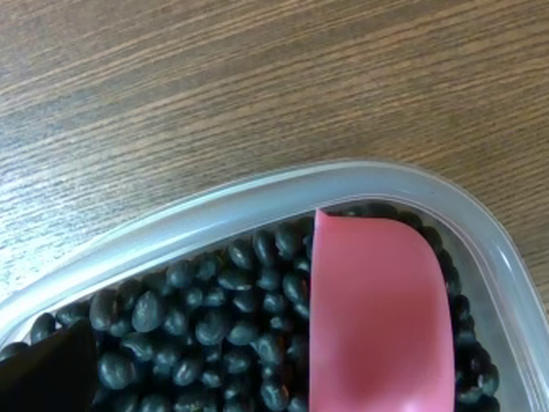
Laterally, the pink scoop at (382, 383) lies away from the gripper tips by 0.7 cm to the right.
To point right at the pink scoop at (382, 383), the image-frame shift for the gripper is down.
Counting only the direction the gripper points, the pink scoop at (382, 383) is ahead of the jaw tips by 2.1 cm.
